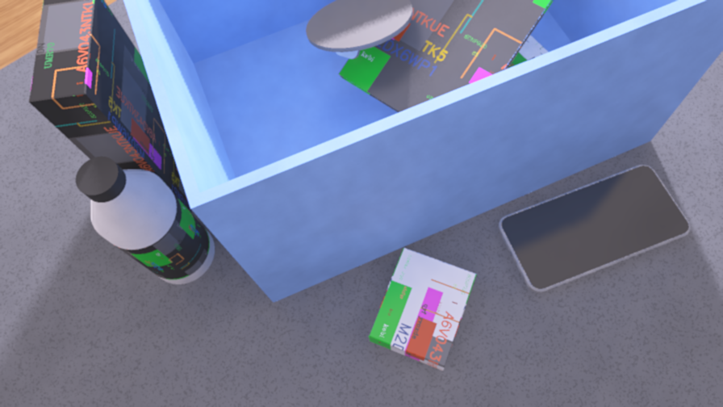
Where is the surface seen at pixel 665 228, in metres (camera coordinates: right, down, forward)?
(0.276, 0.022, 0.514)

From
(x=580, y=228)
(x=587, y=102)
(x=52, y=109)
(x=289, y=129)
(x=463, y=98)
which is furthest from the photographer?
(x=289, y=129)

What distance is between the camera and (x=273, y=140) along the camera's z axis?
586 mm

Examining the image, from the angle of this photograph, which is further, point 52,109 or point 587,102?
point 587,102

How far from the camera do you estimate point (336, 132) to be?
22.99 inches

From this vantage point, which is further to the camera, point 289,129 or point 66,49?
point 289,129

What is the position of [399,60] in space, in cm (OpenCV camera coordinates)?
(3.5, -13.0, 51.6)

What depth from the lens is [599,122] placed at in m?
0.459

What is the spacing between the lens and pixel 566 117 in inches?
16.63

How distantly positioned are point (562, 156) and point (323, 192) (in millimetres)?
238

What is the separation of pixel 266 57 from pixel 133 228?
0.284 meters

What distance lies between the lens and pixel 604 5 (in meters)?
0.532

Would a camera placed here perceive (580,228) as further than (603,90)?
Yes

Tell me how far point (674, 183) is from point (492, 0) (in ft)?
0.809

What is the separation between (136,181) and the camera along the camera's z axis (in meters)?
0.418

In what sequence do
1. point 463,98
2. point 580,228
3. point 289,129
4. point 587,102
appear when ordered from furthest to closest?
point 289,129 > point 580,228 > point 587,102 > point 463,98

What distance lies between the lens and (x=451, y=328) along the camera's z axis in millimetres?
473

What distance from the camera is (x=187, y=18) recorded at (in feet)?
1.889

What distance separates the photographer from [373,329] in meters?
0.477

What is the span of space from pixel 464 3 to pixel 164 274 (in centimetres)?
36.3

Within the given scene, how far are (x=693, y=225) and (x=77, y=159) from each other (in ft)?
2.014

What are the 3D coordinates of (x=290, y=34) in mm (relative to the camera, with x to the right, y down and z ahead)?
(-80, -192, 640)

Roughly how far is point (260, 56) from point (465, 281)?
33.9cm
